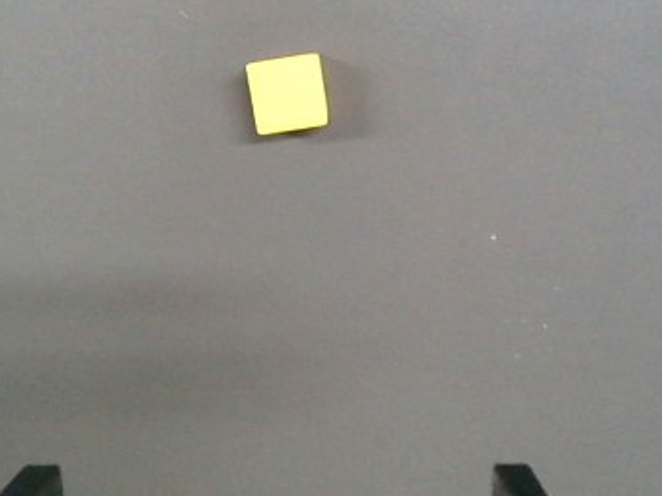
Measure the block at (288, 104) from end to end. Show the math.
True size ≈ 5.2 cm
Endpoints: (281, 56), (293, 131)
Size in the image = √((293 − 281)² + (131 − 56)²) = 76 px
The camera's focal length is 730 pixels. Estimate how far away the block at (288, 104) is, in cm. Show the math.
Distance from the camera = focal length × true size / size in the image = 730 × 5.2 / 76 = 49.9 cm
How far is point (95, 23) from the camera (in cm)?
55.0
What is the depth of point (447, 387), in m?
0.610
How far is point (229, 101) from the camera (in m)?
0.561
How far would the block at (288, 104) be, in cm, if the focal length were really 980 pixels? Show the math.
Distance from the camera = focal length × true size / size in the image = 980 × 5.2 / 76 = 67.1 cm
